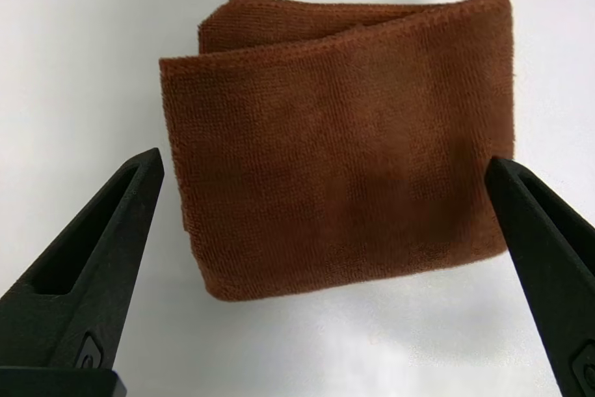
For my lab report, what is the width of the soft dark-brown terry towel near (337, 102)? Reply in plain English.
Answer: A grasp on the soft dark-brown terry towel near (337, 102) requires a jaw opening of about 11 cm.
